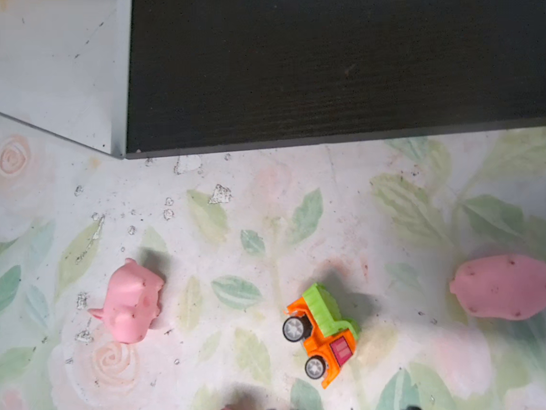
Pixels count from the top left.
checking depth order, the spot at pixel [469, 141] or the spot at pixel [190, 275] nearer the camera?
The spot at pixel [469, 141]

How far apart, point to point, are the spot at pixel [341, 147] and the spot at pixel [469, 141] in inches? No need to be exact.
3 inches

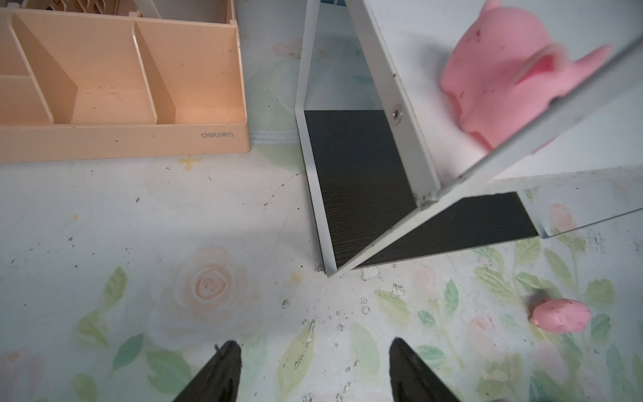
checking depth order, the spot at pixel [419, 361] or the spot at pixel [94, 175] nearer the camera?
The spot at pixel [419, 361]

How far apart, point to point, are the spot at pixel [94, 175] and the spot at pixel [517, 175] in inches? No need to be exact.
13 inches

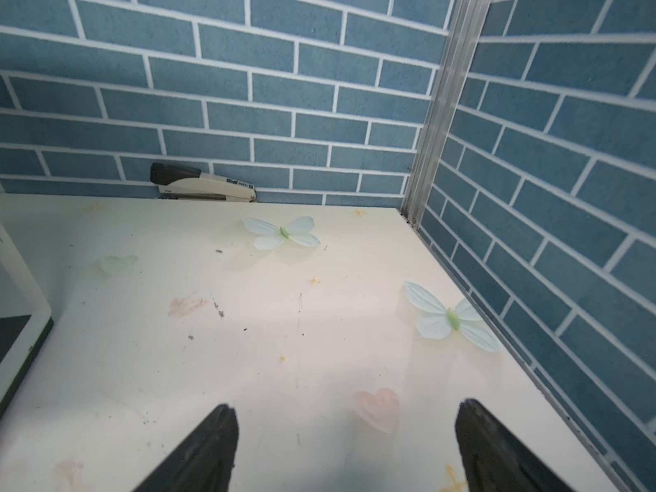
checking depth order, the spot at pixel [400, 104] or the spot at pixel [11, 397] nearer the camera?
The spot at pixel [11, 397]

How far apart, point to point, are the spot at pixel [11, 397] and the spot at pixel [64, 267] in inches? No need to be exact.
5 inches

